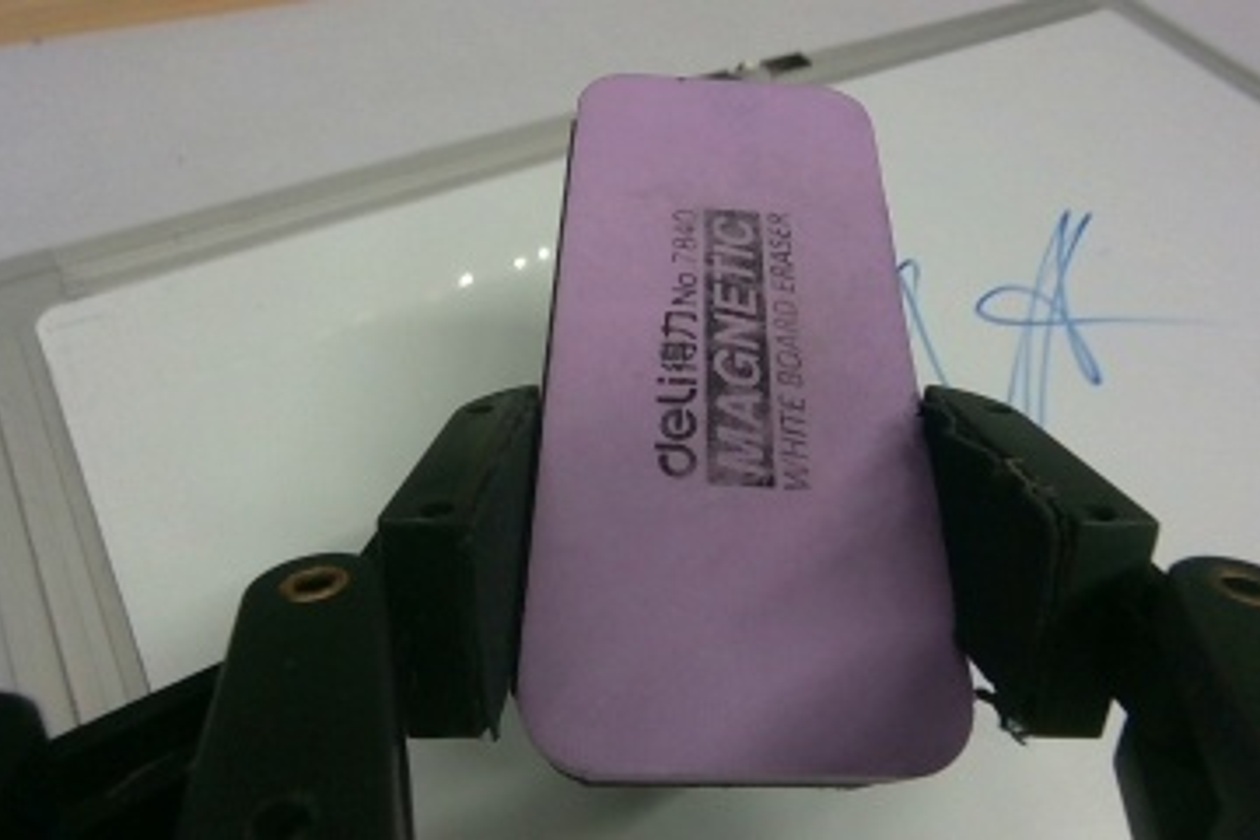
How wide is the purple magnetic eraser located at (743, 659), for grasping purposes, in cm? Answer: 4.7 cm
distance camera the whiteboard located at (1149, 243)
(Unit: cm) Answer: 24.7 cm
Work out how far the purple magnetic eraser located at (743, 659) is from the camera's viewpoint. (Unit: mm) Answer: 82 mm
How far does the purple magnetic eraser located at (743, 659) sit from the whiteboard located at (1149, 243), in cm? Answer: 24.0 cm
